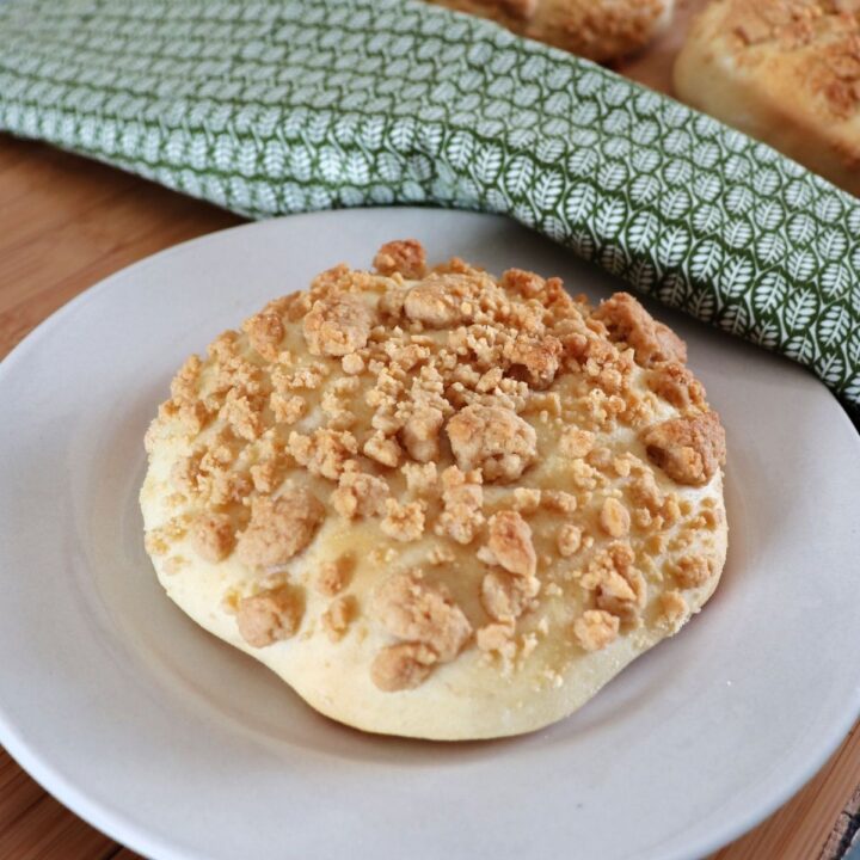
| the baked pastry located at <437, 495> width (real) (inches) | 4.7 |
